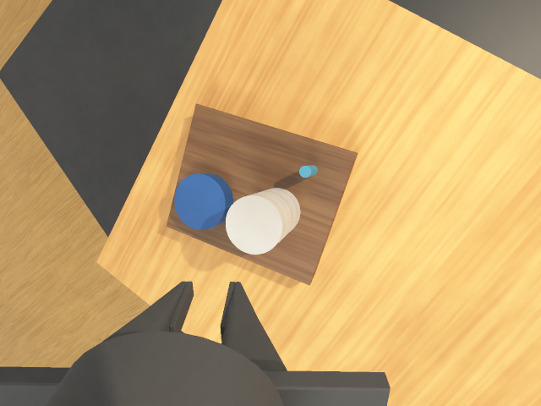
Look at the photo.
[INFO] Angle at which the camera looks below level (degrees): 72 deg
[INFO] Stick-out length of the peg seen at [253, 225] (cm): 5.3 cm
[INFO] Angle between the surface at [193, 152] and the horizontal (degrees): 0 deg
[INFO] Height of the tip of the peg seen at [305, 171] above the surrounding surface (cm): 2.9 cm
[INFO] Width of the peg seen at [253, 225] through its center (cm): 3.4 cm
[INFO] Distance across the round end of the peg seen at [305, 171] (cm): 0.7 cm
